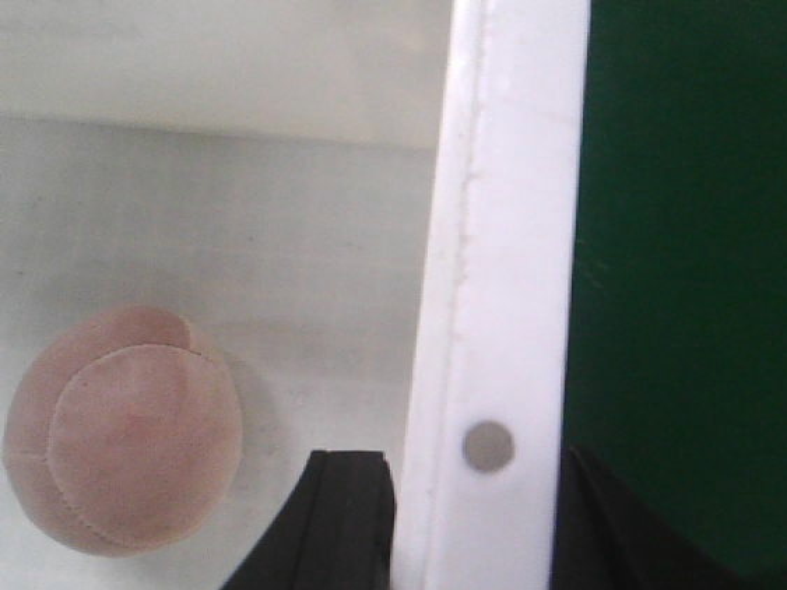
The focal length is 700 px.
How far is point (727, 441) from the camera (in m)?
0.360
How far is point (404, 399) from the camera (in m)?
0.309
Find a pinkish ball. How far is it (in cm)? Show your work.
Pixel: (122, 441)
Endpoints: (83, 324), (161, 544)
Span in pixels = sqrt((161 - 83)^2 + (544 - 324)^2) = 233 px
Actual span: about 9.4 cm
Distance from the camera = focal length * actual span / span in pixels = 700 * 9.4 / 233 = 28.2 cm
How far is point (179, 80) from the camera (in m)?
0.285
